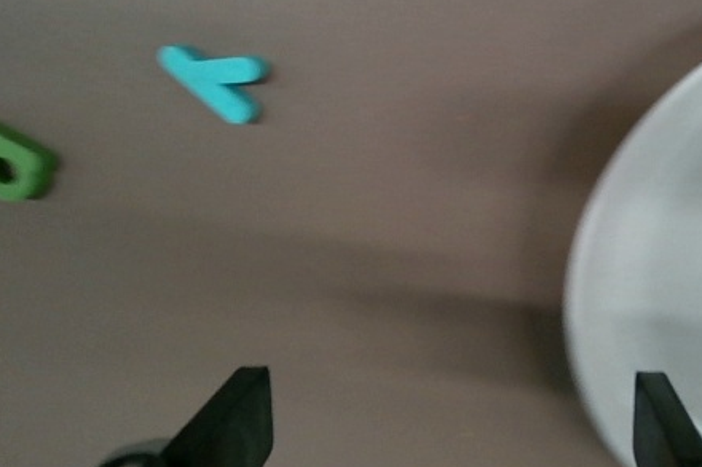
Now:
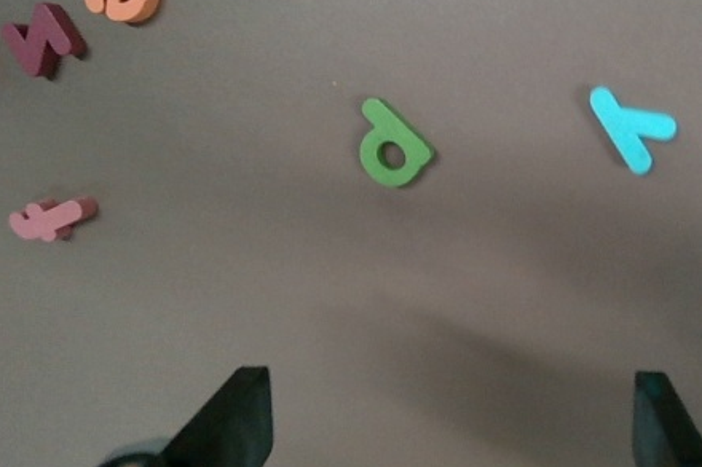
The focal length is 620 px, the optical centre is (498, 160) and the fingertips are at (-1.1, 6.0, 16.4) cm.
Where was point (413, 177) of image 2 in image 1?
[35, 185]
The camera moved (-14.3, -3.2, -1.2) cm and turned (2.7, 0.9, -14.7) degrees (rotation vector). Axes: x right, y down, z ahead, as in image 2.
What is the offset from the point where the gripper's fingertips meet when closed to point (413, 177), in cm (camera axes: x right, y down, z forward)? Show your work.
In image 1: (35, 185)
Lens distortion: small
Corrected for the turn = (35, 185) rotated by (-2.7, -0.9, 14.7) degrees = (26, 94)
Disparity in x = 26 - 413 = -387 px
Pixels from centre = 26 - 498 = -472 px
Depth = (focal length * move right - pixels from centre * move ahead) / disparity = (620 * (-14.3) - (-472) * (-1.2)) / (-387) = (-8866 - 566.4) / (-387) = -9432.4 / (-387) = 24.4 cm
Right of the camera = (x - centre x) * depth / focal length = (413 - 498) * 24.4 / 620 = -3.3 cm
Down from the camera = (y - centre y) * depth / focal length = (177 - 160) * 24.4 / 620 = 0.7 cm
Offset = (right, down, depth) - fingertips = (-3.3, 0.7, 24.4) - (-1.1, 6.0, 16.4) = (-2.2, -5.3, 8.0) cm
Between the fingers? no
